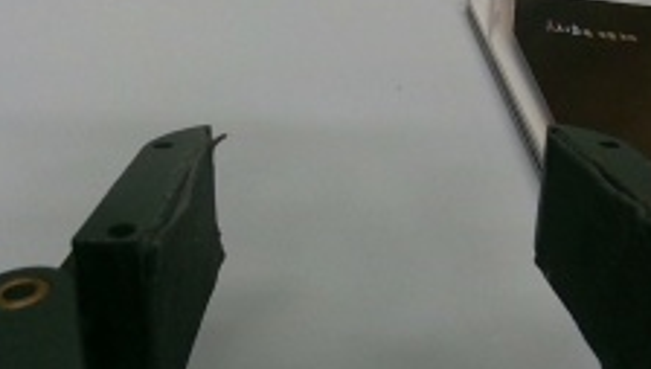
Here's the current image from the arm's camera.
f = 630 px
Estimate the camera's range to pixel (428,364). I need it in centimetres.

Depth: 12.3 centimetres.

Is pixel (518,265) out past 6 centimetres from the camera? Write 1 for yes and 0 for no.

1

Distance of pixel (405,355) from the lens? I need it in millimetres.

123 millimetres, roughly.

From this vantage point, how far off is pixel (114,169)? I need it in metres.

Its depth is about 0.136 metres.

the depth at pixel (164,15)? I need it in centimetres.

About 16.8 centimetres.

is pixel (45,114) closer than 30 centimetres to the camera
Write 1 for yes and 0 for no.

1

